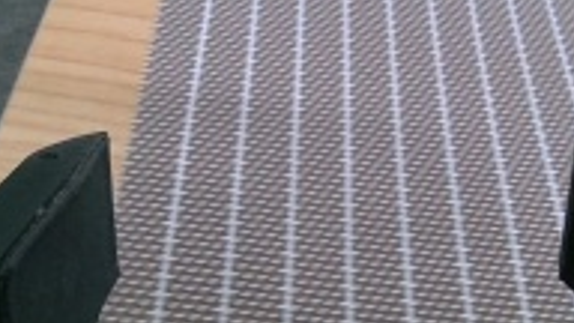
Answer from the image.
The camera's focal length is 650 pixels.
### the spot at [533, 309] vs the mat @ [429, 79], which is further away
The mat @ [429, 79].

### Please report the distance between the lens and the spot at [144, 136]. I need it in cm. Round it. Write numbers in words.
Fifteen centimetres.

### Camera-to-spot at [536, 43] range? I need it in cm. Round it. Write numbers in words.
Nineteen centimetres.

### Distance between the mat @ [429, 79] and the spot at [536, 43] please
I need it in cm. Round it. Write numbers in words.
Four centimetres.

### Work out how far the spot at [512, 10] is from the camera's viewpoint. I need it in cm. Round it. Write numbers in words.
Nineteen centimetres.

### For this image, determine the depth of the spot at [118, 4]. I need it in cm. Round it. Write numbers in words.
Seventeen centimetres.

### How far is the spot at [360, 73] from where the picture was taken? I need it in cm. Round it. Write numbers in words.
Seventeen centimetres.

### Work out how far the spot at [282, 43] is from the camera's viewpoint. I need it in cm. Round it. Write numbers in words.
Seventeen centimetres.

